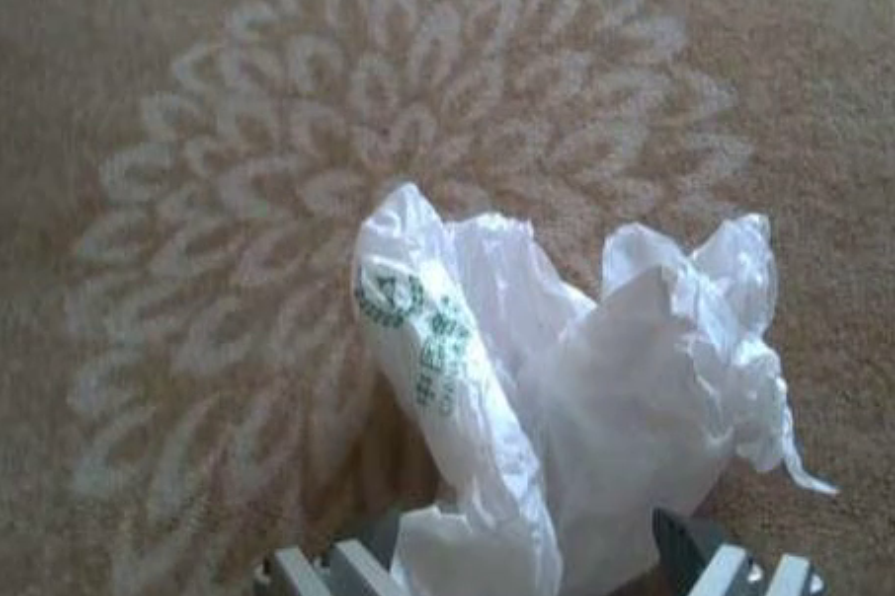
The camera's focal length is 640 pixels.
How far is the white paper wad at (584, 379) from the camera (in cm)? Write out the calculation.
Actual size ~ 16.2 cm
Endpoints: (402, 405), (772, 353)
Size in the image = sqrt((772 - 402)**2 + (405 - 353)**2) = 374 px
Distance = focal length * actual size / size in the image = 640 * 16.2 / 374 = 27.7 cm
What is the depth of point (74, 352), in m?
0.406
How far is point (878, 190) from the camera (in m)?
0.370
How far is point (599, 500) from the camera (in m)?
0.278
